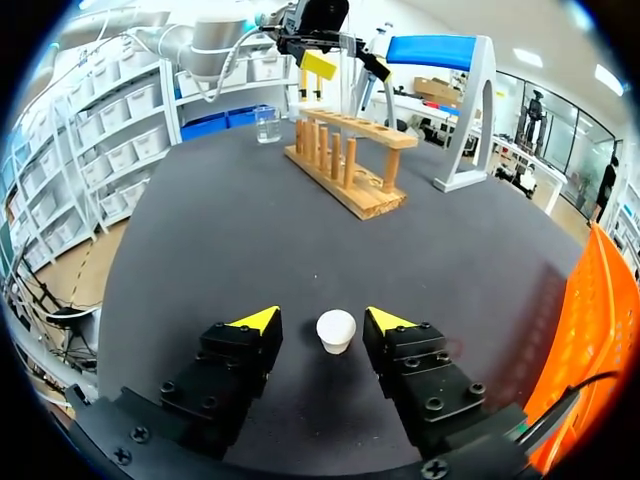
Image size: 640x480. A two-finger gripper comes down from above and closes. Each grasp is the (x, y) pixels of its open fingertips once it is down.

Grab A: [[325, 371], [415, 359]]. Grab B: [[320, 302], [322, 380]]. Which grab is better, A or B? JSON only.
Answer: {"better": "B", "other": "slips"}

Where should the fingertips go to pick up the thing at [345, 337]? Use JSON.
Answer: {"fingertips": [[300, 334], [369, 341]]}

